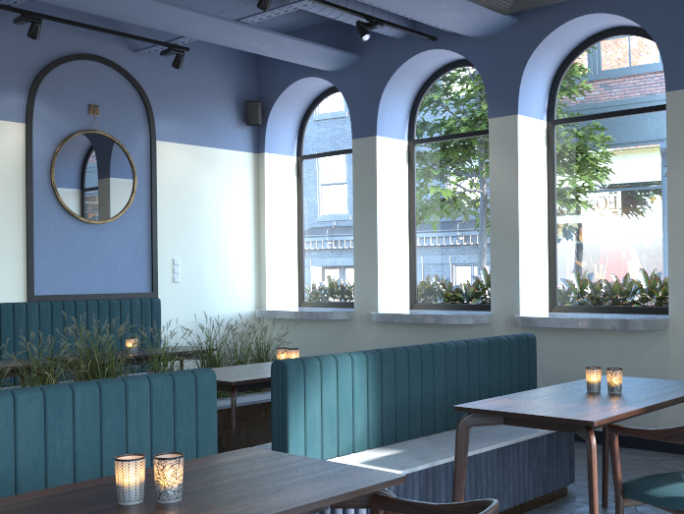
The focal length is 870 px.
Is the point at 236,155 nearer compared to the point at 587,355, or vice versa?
the point at 587,355

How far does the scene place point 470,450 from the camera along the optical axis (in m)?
4.35

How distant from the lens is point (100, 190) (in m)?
8.17

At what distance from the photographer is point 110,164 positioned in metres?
8.25

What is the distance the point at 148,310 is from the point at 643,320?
4594mm

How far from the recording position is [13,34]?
7629 millimetres

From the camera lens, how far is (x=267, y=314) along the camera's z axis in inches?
353

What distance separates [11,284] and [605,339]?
4.94 m

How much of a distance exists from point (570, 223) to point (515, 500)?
3382 millimetres

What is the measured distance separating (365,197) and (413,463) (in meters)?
4.63

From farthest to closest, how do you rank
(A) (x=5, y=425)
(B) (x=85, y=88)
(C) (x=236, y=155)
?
1. (C) (x=236, y=155)
2. (B) (x=85, y=88)
3. (A) (x=5, y=425)

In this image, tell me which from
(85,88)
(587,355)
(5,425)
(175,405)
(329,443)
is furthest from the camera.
(85,88)

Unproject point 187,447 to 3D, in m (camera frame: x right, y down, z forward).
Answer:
(-0.63, 0.79, 3.63)

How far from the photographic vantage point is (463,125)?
8.26 metres

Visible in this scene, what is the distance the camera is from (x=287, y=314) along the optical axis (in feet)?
28.8

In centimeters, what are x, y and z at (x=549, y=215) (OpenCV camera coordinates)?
(182, -36, 758)

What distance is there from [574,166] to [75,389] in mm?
5268

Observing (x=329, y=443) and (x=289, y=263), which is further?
(x=289, y=263)

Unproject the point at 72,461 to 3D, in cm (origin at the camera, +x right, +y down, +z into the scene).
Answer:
(-99, 75, 326)

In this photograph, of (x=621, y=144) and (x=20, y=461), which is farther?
(x=621, y=144)

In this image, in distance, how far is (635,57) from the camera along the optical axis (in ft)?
23.1

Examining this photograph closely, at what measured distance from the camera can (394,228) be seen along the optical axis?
8527 mm

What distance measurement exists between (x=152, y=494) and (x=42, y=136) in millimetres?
6047
